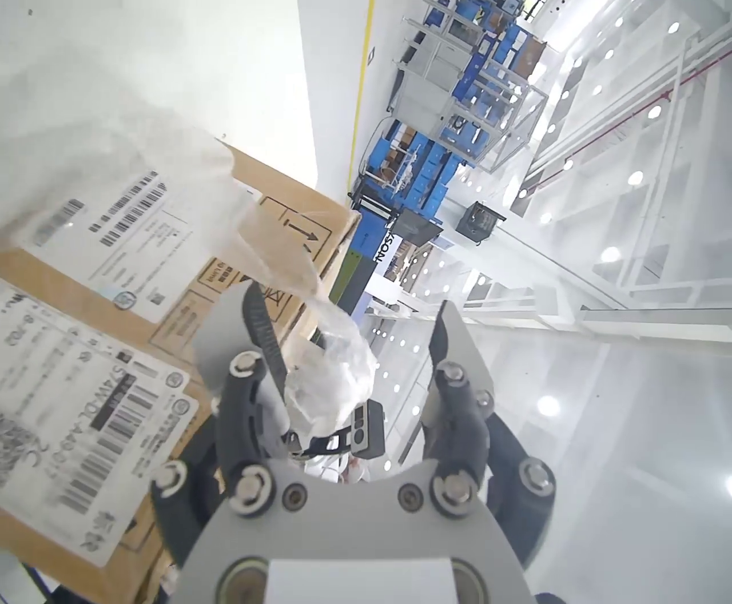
how far behind the surface at (298, 282), depth-wise, is the surface at (601, 417)? Answer: ~11.3 feet
Give the depth of the surface at (115, 561) relative to the camera. Answer: ~0.3 feet
What is the true 3D distance from the surface at (601, 417) to the surface at (505, 266)? Answer: ~9.4 feet
Can you tell if the surface at (387, 165) is more than 10 feet away from the camera? Return a boolean. Answer: true
Could you estimate how far the surface at (419, 111) is from the camera? Answer: ~13.1 feet
What's the z-distance of the surface at (505, 266) from the camera? Answer: ~17.1 feet
What is the depth value of the surface at (524, 131)? Answer: ~12.7 feet
